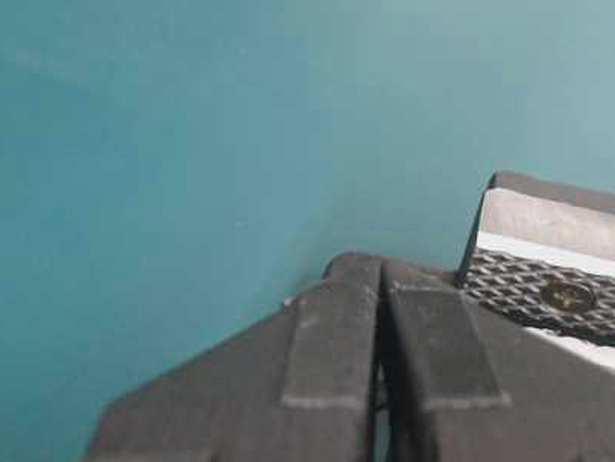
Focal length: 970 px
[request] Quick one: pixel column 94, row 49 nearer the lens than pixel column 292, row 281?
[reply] no
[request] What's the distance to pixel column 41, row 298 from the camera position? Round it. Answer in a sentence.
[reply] Pixel column 41, row 298 lies at roughly 24 centimeters from the camera.
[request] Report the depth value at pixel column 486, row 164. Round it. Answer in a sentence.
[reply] Pixel column 486, row 164 lies at roughly 29 centimeters from the camera.
